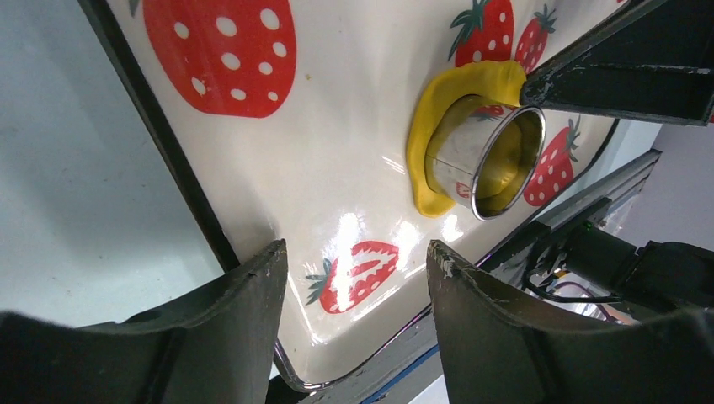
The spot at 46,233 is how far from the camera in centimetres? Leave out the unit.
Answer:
9.9
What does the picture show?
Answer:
A close view of a strawberry-patterned tray holding a metal cup or ring and some yellow dough-like material, with dark gripper fingers in front.
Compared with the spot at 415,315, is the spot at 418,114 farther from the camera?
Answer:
no
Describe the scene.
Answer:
A pale tray printed with red strawberries lies on a light surface, with a shiny round metal cup or ring resting against a soft yellow dough-like material on it. Two dark gripper fingers reach in from the bottom edge, and another black piece reaches in from the upper right. Cables and dark equipment are visible at the right.
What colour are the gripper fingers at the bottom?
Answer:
Black or dark grey
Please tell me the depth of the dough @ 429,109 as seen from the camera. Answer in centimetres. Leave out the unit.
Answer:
17.4
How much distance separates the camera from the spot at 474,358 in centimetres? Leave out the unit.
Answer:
8.4
